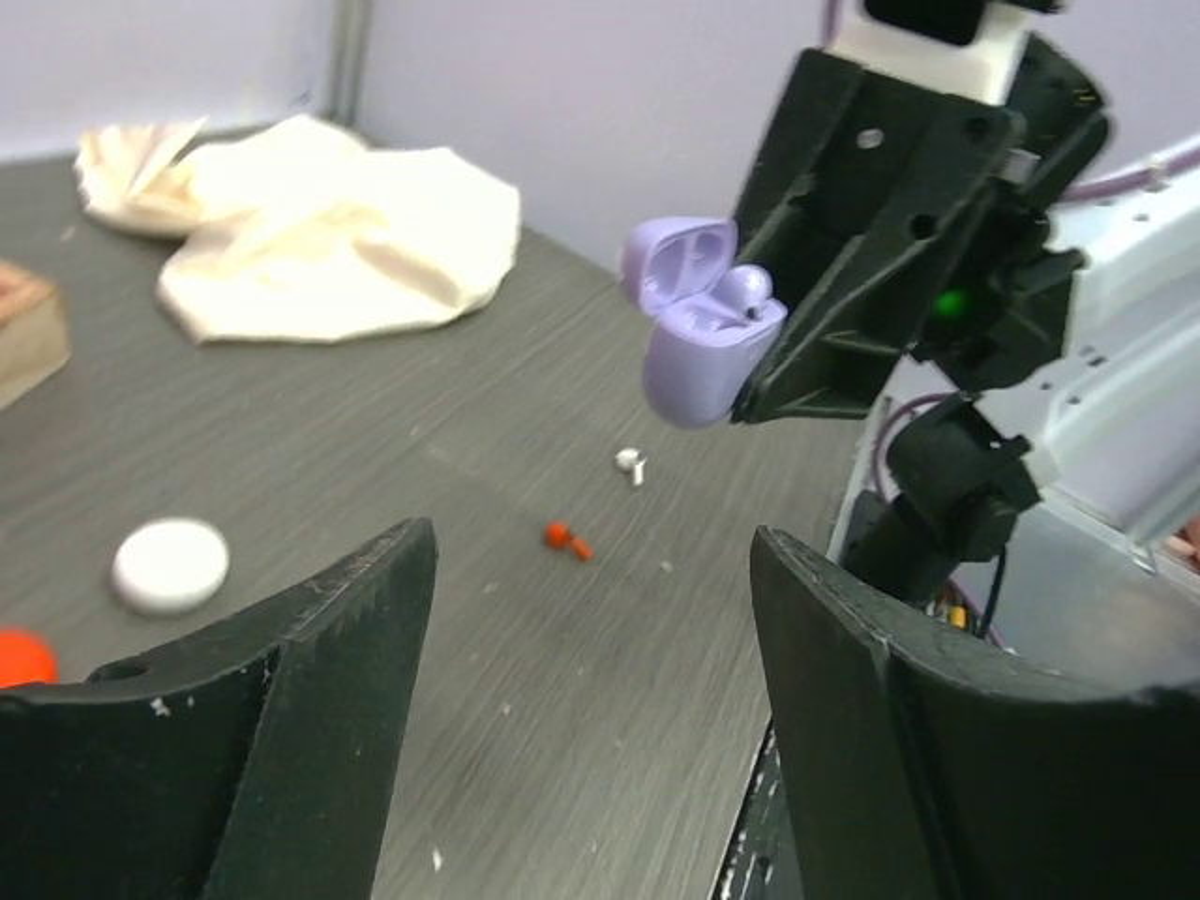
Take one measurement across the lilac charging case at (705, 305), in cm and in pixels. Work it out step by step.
Actual size: about 5.0 cm
Opposite edges: (687, 218), (729, 416)
Apparent size = sqrt((729 - 687)^2 + (416 - 218)^2) = 202 px
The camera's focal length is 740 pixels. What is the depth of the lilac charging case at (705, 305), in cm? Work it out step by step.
Depth = focal length * actual size / apparent size = 740 * 5.0 / 202 = 18.3 cm
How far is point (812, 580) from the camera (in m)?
0.110
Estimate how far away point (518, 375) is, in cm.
59.5
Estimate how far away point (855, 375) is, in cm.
24.3
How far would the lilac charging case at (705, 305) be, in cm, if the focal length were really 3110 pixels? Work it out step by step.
Depth = focal length * actual size / apparent size = 3110 * 5.0 / 202 = 77.0 cm
